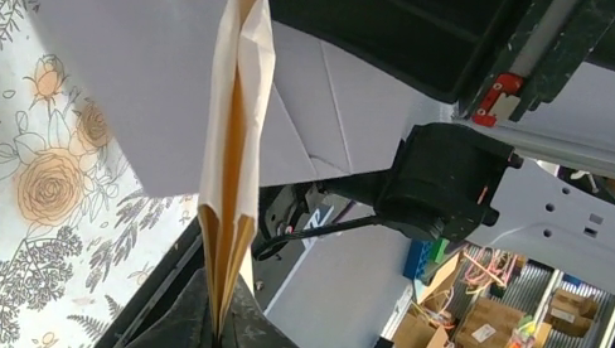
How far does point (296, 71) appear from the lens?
231 millimetres

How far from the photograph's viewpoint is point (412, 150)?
17.24 inches

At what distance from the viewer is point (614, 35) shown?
0.18 meters

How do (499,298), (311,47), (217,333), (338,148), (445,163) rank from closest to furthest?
1. (217,333)
2. (311,47)
3. (338,148)
4. (445,163)
5. (499,298)

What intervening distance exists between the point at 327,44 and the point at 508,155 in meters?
0.25

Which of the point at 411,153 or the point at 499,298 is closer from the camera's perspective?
the point at 411,153

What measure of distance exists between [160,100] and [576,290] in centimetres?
438.6

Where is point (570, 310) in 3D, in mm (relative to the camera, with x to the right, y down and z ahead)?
(1775, 944, 3935)

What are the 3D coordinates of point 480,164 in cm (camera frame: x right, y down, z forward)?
(12.4, -0.6, 42.1)

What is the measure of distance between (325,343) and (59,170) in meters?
0.48

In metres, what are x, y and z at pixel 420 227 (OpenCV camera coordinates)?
(0.082, 0.041, 0.420)

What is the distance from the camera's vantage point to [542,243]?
406 millimetres

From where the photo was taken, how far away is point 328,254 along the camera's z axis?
1.923ft

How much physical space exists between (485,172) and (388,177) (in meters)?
0.07

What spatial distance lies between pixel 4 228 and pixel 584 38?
0.25 m

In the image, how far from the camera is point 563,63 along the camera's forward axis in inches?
7.13

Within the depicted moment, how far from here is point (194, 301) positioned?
0.361 ft

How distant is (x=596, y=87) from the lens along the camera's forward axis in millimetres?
715

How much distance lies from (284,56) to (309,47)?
0.01 meters

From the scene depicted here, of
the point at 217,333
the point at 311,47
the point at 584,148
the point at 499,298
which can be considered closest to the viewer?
the point at 217,333

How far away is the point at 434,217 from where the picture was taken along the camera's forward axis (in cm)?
42.1

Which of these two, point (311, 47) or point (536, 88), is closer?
point (536, 88)

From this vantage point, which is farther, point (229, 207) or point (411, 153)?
point (411, 153)
